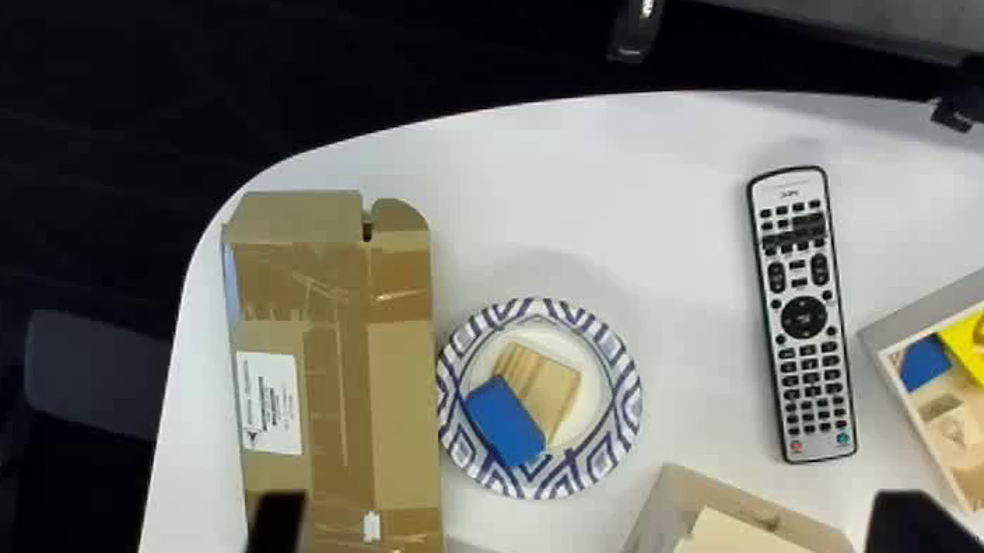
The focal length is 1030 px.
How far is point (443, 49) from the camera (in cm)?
148.6
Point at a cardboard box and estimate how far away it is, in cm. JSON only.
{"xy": [340, 384], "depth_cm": 71.9}
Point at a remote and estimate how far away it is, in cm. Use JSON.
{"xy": [804, 314], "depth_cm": 70.0}
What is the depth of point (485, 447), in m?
0.756
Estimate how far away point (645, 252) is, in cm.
72.4
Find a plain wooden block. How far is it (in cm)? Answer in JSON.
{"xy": [538, 387], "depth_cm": 75.4}
